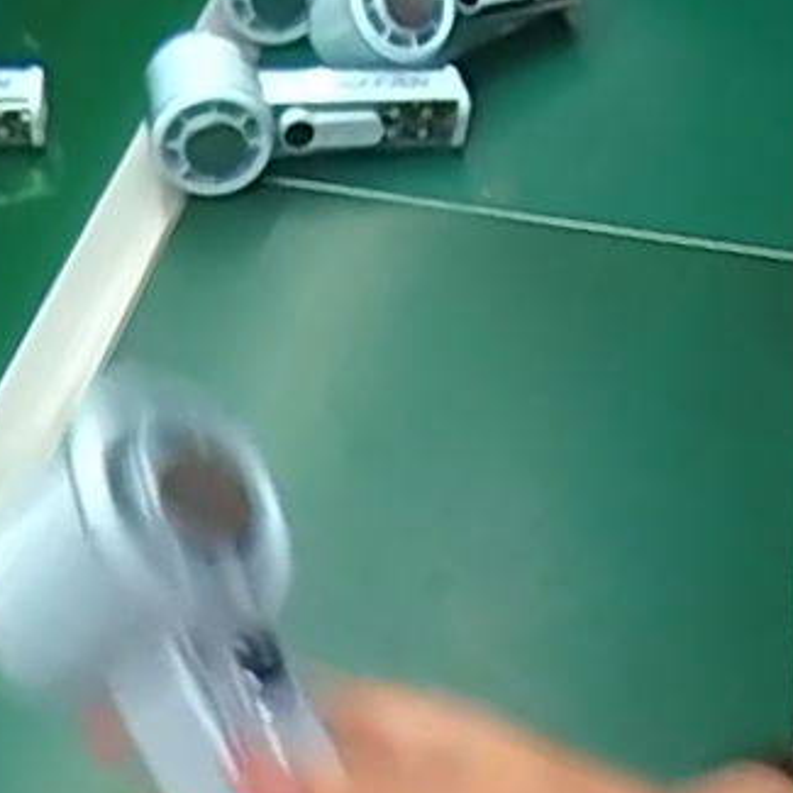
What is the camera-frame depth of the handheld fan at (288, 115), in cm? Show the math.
Opposite edges: (147, 113), (471, 113)
Real size parallel to the image plane ~ 15.5 cm
Apparent size = 471 - 147 = 324 px
Focal length ~ 1390 px
Distance from the camera = focal length * real size / apparent size = 1390 * 15.5 / 324 = 66.5 cm
